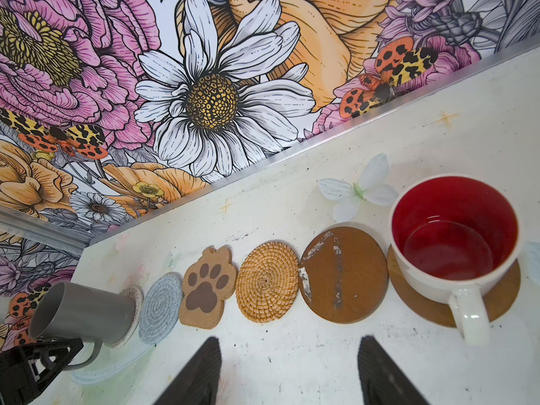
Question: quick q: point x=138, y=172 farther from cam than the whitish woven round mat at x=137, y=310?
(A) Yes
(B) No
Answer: (A)

